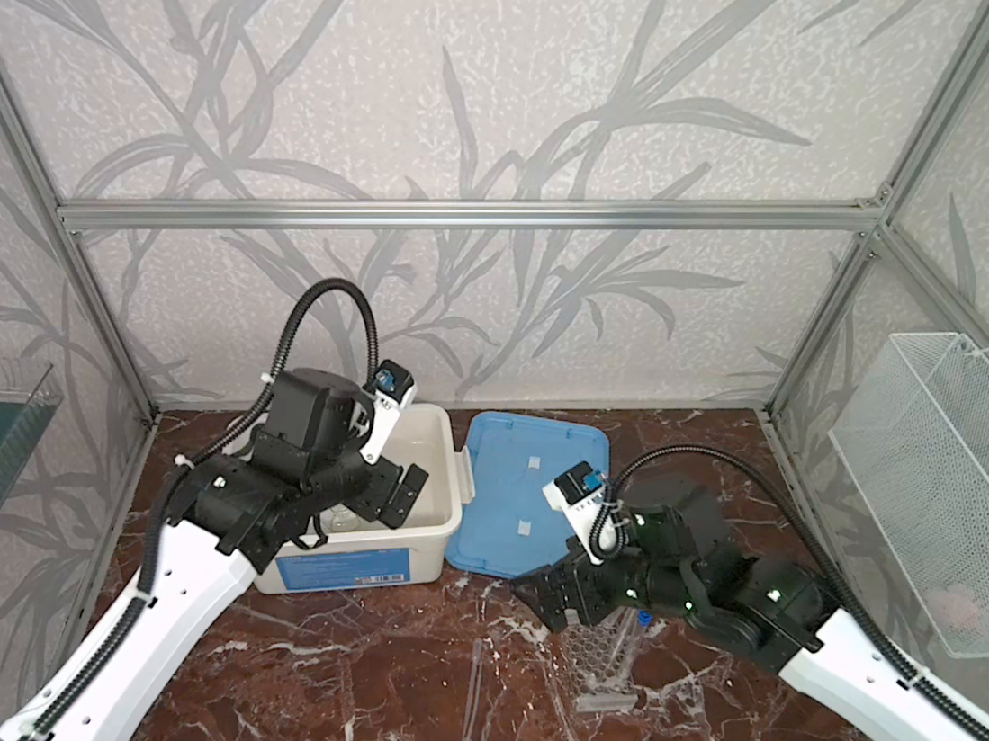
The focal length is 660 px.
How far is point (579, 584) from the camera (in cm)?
62.1
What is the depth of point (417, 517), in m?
1.08
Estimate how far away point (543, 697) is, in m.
0.89
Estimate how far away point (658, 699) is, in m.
0.89
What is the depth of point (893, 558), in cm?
79.8
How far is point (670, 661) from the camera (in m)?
0.93
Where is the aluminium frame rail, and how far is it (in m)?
(73, 216), 0.955 m
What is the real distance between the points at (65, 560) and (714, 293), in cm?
112.9
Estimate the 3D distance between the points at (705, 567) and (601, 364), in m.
0.75
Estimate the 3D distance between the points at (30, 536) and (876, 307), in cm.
130.4
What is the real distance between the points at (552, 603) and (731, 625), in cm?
17.0
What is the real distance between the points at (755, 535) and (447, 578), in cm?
50.2
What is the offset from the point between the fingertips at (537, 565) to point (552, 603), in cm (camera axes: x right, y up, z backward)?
-0.2, -2.1, 10.2
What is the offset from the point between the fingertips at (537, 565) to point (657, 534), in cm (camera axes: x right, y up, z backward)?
6.9, 5.3, 18.3
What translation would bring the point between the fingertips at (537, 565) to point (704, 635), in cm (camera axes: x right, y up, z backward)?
10.5, -2.8, 18.9
